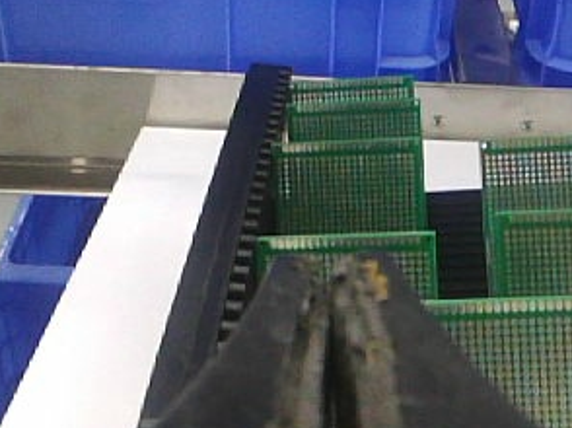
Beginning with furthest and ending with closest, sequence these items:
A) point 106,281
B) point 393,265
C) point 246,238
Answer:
point 106,281 → point 246,238 → point 393,265

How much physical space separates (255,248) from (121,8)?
0.987 feet

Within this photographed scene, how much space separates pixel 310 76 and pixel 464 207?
0.173 metres

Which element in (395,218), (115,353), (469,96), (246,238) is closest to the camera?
(246,238)

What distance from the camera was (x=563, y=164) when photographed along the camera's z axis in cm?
37.5

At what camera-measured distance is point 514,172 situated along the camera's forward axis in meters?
0.378

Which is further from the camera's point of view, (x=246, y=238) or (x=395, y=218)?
(x=395, y=218)

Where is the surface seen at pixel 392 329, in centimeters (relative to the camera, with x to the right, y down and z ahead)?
(1.1, 1.2, 10.4)

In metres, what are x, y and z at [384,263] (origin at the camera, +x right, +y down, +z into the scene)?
(0.013, 0.006, 0.124)

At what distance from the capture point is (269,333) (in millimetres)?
105

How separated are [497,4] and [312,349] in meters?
0.610

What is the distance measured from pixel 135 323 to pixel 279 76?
0.127 m

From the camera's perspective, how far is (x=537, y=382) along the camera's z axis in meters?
0.284

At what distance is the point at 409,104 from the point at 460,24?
0.845 ft

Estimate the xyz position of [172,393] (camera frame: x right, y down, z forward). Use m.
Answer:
(-0.029, 0.045, 0.252)

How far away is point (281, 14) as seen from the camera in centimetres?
56.9

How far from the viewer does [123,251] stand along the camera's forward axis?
0.481 metres

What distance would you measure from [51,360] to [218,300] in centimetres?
14.8

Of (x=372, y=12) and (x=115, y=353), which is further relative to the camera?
(x=372, y=12)

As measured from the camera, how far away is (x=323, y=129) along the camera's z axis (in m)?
0.421

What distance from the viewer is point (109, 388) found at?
0.396 meters

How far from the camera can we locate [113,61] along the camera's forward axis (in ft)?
1.964

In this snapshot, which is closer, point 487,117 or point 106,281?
point 106,281
